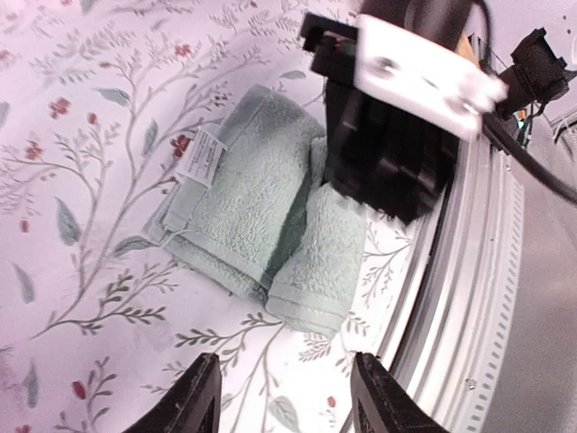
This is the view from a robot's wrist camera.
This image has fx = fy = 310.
<question>How far does the camera sit from point column 37, row 128?</question>
<answer>15.4 centimeters</answer>
<question>How far does the camera sit from point column 279, row 253?</question>
<answer>18.0 centimeters</answer>
<question>How far does the camera sit from point column 233, row 56?</question>
<answer>22.6 centimeters</answer>
<question>How far does the camera sit from point column 277, row 140?</question>
<answer>19.6 centimeters</answer>
<question>How far does the camera sit from point column 162, row 263?</question>
<answer>16.5 centimeters</answer>
